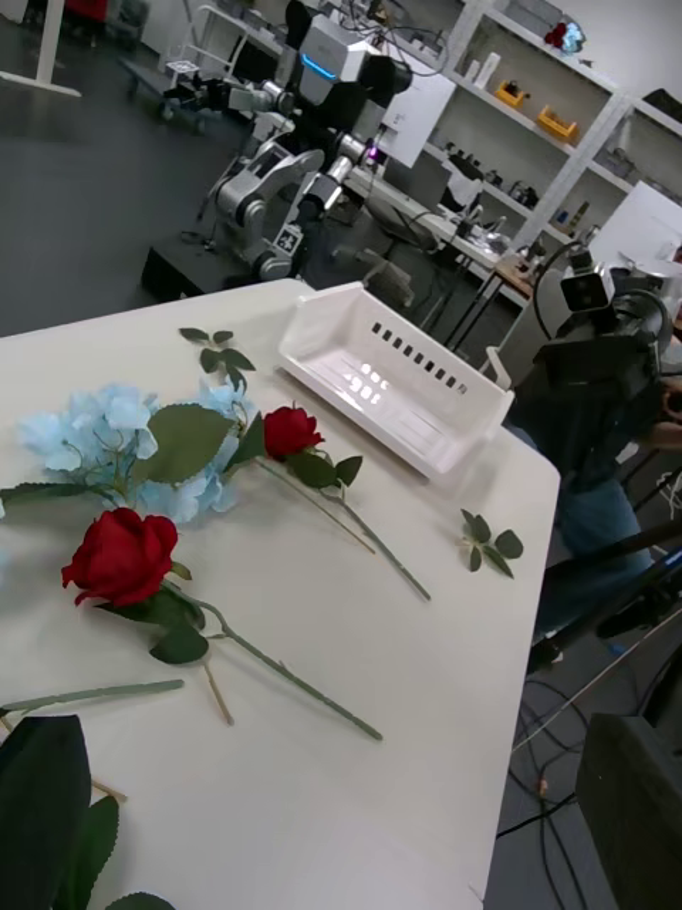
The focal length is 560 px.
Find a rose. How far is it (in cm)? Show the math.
Pixel: (120, 558)
Edge pixels: (99, 597), (150, 516)
Size in pixels = sqrt((150 - 99)^2 + (597 - 516)^2) = 96 px
Real size ≈ 7.5 cm
Depth = focal length * real size / size in pixels = 560 * 7.5 / 96 = 43.8 cm
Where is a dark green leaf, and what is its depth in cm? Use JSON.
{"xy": [185, 441], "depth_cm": 52.8}
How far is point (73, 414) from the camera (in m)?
0.484
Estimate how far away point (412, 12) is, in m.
4.706
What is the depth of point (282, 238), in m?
2.094
